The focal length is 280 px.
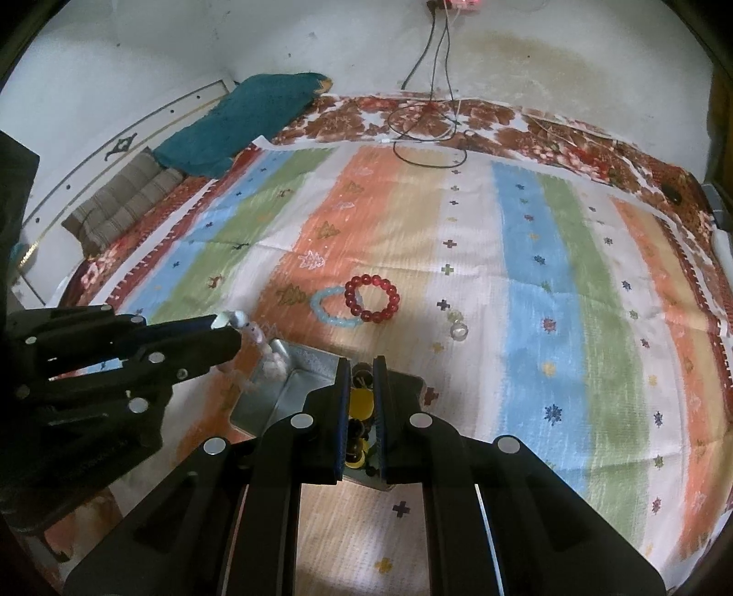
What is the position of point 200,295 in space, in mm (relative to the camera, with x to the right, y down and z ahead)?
(-246, -6, 370)

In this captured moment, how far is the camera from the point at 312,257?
39.4 cm

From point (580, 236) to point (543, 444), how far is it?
0.38 m

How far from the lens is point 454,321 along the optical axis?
31.2 centimetres

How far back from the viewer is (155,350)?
0.09 m

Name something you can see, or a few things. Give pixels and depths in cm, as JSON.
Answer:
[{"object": "tin", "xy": [293, 372], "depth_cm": 25.8}]

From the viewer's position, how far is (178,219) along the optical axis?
1.734 feet

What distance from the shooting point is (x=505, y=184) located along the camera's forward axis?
493mm

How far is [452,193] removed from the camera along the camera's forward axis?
1.559ft

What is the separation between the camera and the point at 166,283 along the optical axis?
398 mm

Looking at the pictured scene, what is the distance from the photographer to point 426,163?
1.807ft

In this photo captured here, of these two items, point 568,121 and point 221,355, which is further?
point 568,121

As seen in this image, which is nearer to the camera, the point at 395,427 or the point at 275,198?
the point at 395,427

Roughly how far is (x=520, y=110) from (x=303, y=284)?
88.5 centimetres

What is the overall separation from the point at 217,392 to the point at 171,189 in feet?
2.24

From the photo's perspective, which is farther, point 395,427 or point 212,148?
point 212,148

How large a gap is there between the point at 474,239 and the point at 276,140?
671mm

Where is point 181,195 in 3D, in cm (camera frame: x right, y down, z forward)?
(-49.0, -27.8, 59.9)
